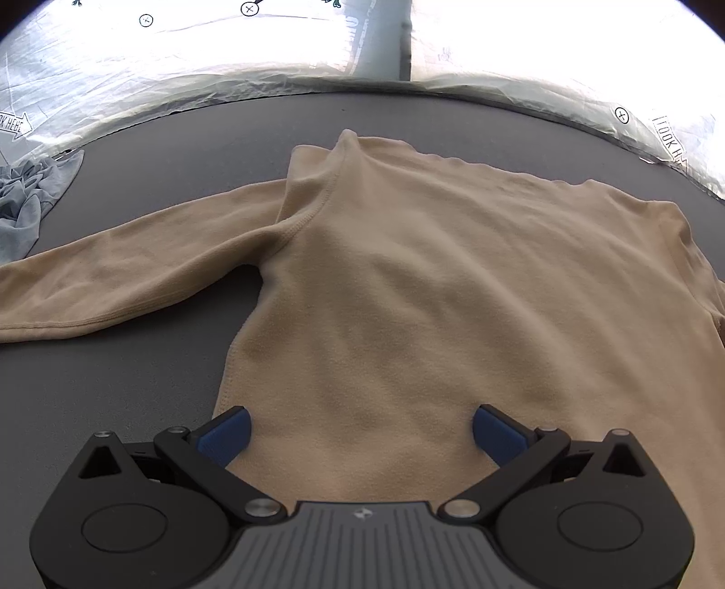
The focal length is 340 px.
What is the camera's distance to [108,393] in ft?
0.518

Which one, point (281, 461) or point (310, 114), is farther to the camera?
point (310, 114)

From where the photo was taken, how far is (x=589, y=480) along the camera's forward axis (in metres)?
0.060

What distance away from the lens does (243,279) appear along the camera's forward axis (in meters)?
0.201

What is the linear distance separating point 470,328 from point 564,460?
0.313ft

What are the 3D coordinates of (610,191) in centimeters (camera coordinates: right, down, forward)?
(24.9, -13.9, 24.8)

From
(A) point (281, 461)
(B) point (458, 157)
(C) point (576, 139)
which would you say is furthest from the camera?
(C) point (576, 139)

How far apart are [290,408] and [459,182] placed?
21.8cm

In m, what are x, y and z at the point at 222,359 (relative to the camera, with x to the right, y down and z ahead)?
(-0.075, 0.015, 0.171)

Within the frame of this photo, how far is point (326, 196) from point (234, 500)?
0.608ft

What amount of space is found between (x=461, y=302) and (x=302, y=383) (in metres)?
0.092

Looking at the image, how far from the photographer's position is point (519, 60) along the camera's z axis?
319mm

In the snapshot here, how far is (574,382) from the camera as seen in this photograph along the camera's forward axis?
15.2cm

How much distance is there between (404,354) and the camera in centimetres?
15.8

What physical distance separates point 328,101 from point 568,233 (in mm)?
342

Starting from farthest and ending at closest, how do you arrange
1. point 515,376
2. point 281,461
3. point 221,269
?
1. point 221,269
2. point 515,376
3. point 281,461

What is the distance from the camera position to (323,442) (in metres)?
0.139

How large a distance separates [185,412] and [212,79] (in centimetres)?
52.9

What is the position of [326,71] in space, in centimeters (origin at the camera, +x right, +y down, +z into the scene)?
(-5.1, -37.8, 38.4)

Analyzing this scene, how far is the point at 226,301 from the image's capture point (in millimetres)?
192

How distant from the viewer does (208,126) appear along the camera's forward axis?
349mm

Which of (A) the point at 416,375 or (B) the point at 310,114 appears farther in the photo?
(B) the point at 310,114

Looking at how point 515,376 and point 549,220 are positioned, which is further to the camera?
point 549,220
